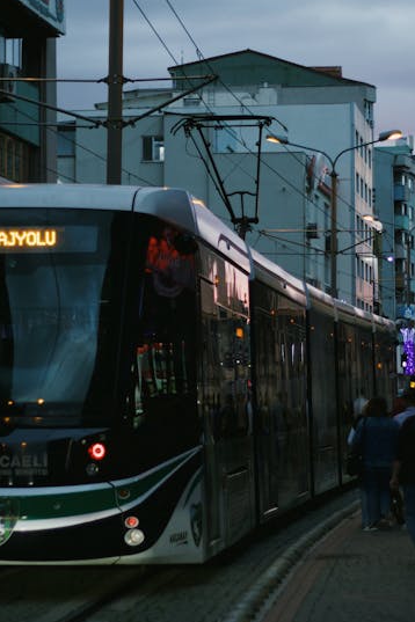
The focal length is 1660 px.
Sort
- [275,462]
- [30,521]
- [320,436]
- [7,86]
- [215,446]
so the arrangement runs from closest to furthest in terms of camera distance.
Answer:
[30,521] → [215,446] → [275,462] → [320,436] → [7,86]

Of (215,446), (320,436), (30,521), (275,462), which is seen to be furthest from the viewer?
(320,436)

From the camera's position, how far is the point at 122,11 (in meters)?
24.4

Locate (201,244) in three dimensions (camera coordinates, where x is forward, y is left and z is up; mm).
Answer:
(14041, 54, 558)

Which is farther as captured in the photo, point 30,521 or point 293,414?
point 293,414

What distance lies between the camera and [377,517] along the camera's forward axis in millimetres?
19760

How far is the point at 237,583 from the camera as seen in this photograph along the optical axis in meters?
13.7

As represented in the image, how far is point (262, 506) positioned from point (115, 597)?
16.6ft

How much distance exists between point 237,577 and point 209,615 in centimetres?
283

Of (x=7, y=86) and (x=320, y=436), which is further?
(x=7, y=86)

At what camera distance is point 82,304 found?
12481 millimetres

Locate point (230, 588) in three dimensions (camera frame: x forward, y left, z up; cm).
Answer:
(1326, -18, -223)

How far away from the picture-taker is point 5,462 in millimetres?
12187

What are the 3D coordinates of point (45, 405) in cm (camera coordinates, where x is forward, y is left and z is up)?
(1227, 120, -70)

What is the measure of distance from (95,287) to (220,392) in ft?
8.43

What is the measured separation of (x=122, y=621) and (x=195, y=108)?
66416mm

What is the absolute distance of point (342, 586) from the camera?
13116 mm

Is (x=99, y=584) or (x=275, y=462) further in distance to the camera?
(x=275, y=462)

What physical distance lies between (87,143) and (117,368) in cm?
6682

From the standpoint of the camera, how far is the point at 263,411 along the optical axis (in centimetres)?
1793

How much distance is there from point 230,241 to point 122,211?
341 centimetres

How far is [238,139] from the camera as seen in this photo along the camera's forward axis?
7784 cm

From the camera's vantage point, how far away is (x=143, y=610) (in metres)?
11.8
